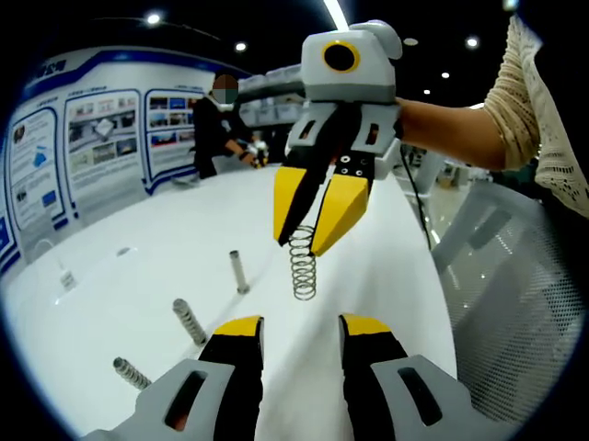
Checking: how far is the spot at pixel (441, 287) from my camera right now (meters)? Around 0.204 m.
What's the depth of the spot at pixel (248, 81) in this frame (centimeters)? Around 214.5 cm.
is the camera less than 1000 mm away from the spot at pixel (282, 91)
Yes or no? No.
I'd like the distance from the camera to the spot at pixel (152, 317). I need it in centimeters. Around 17.3 cm.
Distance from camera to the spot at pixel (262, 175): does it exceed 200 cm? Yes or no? No.
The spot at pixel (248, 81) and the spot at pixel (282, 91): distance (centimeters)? Around 51.8 cm.
